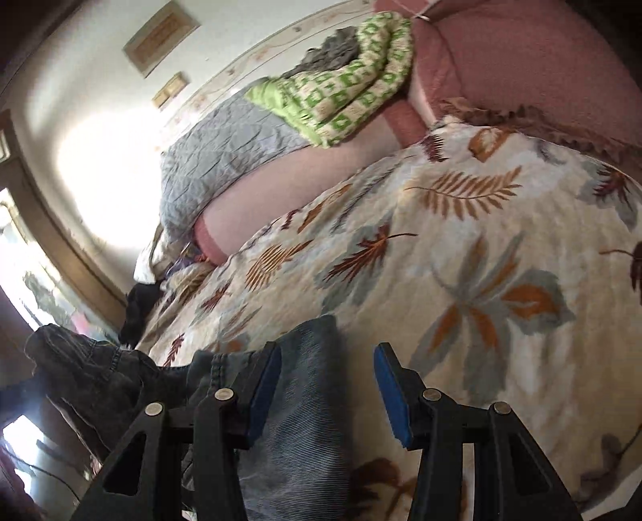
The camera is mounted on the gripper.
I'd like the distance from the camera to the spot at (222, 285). 22.0 inches
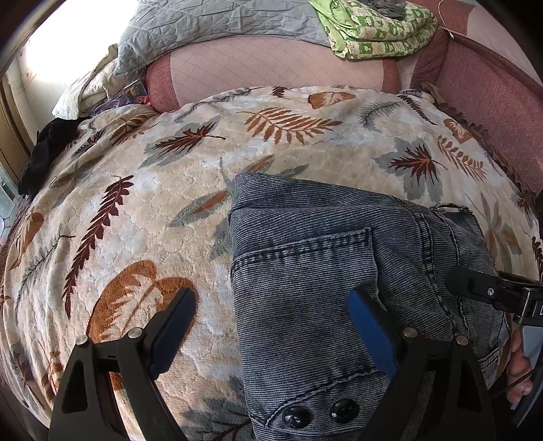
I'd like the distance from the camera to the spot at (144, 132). 14.2 inches
